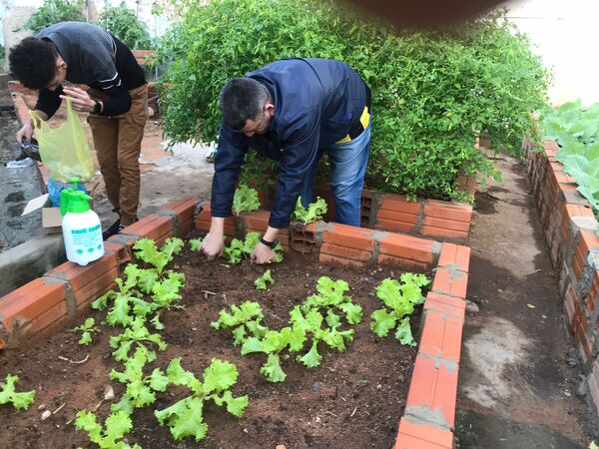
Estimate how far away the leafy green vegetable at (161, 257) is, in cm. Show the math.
Edges: (131, 248), (183, 247)
Real size ≈ 30.8 cm
Size in pixels = sqrt((183 - 131)^2 + (248 - 247)^2) = 52 px
Focal length ≈ 490 px
Distance from the camera = focal length * real size / size in pixels = 490 * 30.8 / 52 = 290.2 cm
